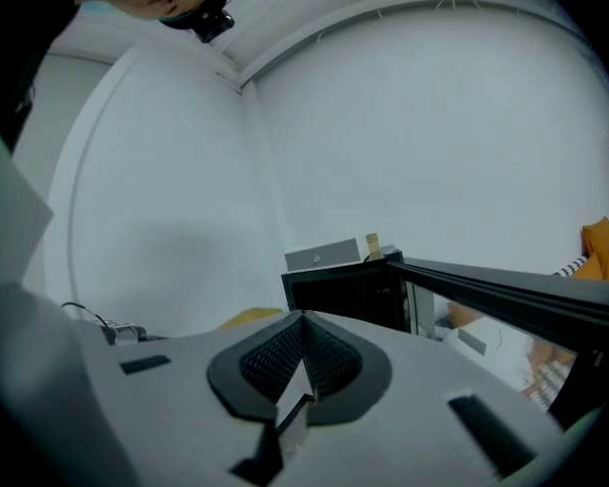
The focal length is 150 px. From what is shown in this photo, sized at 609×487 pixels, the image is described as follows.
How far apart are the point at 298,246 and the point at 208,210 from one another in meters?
0.498

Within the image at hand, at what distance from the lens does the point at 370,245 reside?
21.06 inches

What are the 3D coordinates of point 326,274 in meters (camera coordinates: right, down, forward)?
(0.066, 0.092, 0.448)

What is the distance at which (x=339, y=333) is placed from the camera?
0.075 metres

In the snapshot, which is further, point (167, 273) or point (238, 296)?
point (238, 296)

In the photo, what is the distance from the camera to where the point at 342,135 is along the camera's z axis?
680 millimetres

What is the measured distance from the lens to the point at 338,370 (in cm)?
6.8

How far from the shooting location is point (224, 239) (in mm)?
703

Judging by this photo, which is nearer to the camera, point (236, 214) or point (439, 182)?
point (439, 182)

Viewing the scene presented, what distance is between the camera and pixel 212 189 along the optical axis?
690 mm

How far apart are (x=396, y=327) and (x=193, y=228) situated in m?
0.803

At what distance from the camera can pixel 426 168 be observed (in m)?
0.523

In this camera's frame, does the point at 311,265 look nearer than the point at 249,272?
Yes

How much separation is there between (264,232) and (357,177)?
61.0 cm

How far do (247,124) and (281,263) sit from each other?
1084 mm

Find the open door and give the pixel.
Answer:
[502, 292]

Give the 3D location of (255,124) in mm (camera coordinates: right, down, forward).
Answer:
(-364, -882, 915)

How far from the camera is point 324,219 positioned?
761 mm
